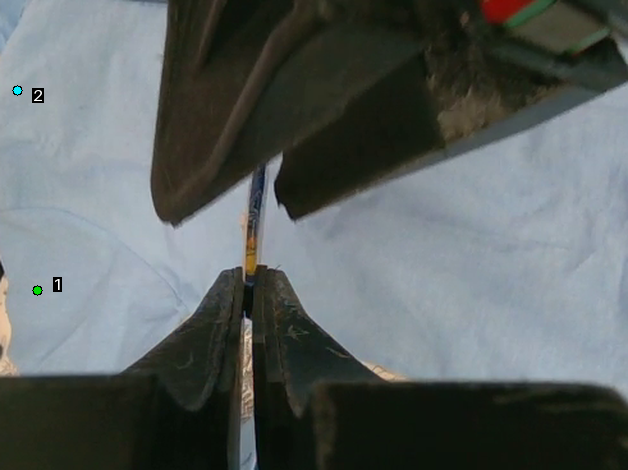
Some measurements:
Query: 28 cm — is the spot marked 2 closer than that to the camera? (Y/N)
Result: N
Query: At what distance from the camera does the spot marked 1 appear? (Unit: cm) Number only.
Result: 43.9
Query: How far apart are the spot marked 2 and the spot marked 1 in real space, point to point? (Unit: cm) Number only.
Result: 16.3
